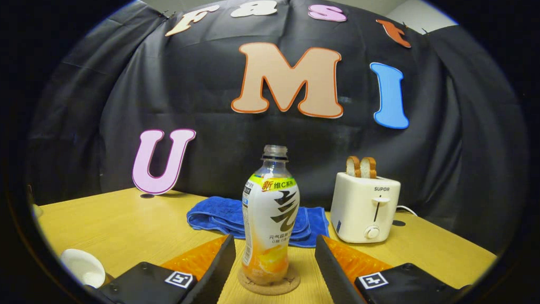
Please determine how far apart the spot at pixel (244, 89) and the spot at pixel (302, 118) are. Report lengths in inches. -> 8.7
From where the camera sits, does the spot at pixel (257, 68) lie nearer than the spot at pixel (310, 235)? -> no
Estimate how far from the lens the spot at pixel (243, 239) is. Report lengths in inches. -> 11.2
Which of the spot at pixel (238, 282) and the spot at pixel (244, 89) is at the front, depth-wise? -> spot at pixel (238, 282)
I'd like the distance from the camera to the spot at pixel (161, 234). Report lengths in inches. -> 9.8
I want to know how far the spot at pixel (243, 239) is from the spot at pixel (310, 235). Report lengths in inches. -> 5.4
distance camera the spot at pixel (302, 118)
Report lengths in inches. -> 19.5
